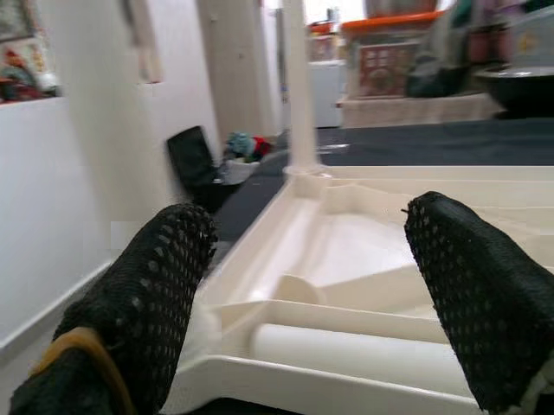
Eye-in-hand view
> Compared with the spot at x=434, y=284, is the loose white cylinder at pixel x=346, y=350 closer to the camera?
No
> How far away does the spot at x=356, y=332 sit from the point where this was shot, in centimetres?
Roughly 20.0 cm
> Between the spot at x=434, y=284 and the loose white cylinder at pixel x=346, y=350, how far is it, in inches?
Roughly 4.6 in
